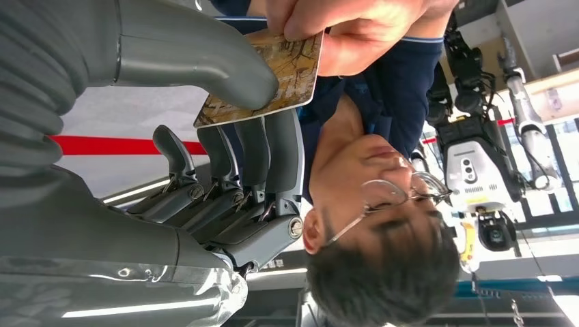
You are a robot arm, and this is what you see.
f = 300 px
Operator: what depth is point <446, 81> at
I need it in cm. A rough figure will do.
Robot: 172 cm
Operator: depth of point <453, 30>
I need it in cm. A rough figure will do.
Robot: 172 cm
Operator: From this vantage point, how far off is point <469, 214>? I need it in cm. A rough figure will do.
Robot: 159 cm
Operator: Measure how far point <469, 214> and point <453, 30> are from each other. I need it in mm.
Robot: 1073 mm
